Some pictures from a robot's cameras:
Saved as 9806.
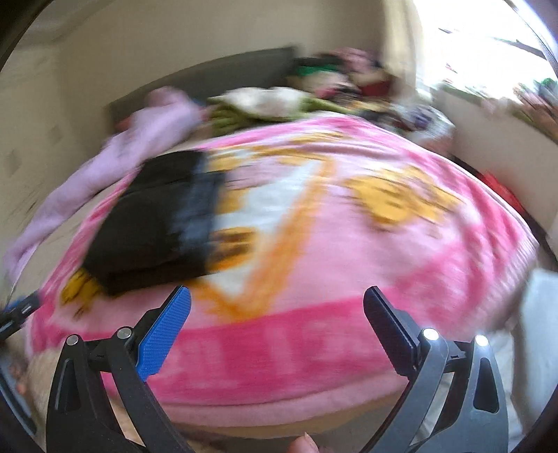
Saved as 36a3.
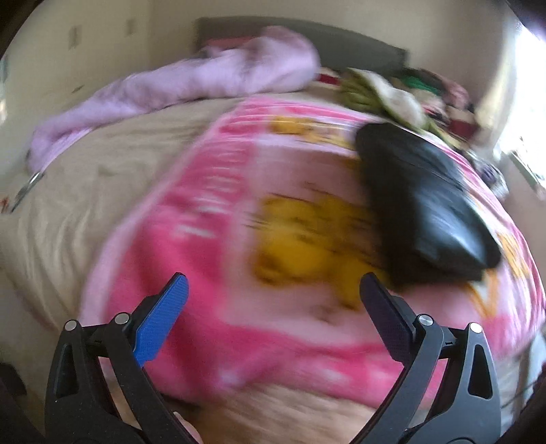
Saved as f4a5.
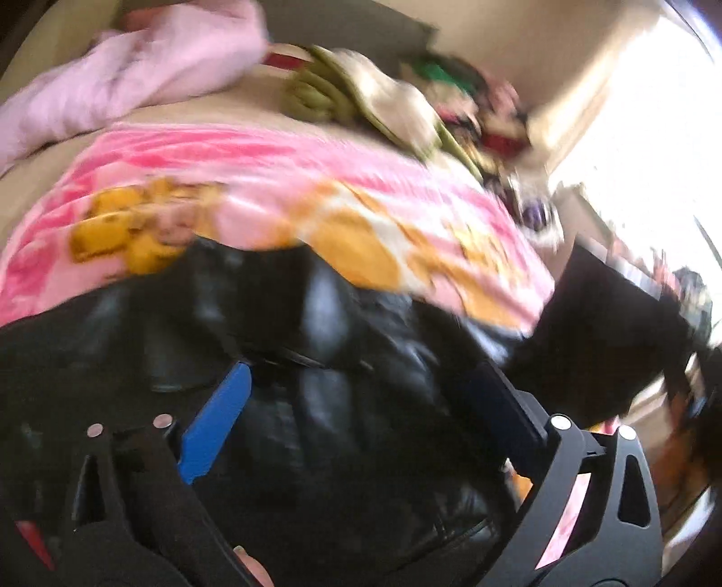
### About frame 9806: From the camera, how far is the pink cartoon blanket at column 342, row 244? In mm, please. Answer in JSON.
{"result_mm": 251}

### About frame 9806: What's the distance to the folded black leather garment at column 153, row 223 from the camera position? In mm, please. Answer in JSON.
{"result_mm": 218}

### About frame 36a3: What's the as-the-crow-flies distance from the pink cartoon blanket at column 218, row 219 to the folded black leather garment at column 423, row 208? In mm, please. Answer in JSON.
{"result_mm": 244}

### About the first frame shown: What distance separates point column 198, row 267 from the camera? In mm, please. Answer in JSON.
{"result_mm": 236}

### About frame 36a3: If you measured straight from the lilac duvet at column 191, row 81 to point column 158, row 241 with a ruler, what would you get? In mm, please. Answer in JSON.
{"result_mm": 674}

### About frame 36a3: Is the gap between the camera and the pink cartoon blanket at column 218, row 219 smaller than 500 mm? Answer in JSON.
{"result": true}

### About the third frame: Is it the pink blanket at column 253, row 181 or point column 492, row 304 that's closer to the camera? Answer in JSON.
{"result": "pink blanket at column 253, row 181"}

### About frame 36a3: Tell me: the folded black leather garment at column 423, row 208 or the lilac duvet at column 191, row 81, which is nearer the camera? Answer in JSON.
{"result": "folded black leather garment"}

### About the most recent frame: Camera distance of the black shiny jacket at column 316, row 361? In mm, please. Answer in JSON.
{"result_mm": 223}

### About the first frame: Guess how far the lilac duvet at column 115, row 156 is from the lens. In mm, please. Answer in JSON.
{"result_mm": 797}

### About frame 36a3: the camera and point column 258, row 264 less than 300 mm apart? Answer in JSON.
{"result": true}

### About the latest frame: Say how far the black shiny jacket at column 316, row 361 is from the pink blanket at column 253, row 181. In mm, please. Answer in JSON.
{"result_mm": 279}

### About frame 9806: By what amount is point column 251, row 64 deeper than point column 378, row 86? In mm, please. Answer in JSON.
{"result_mm": 245}

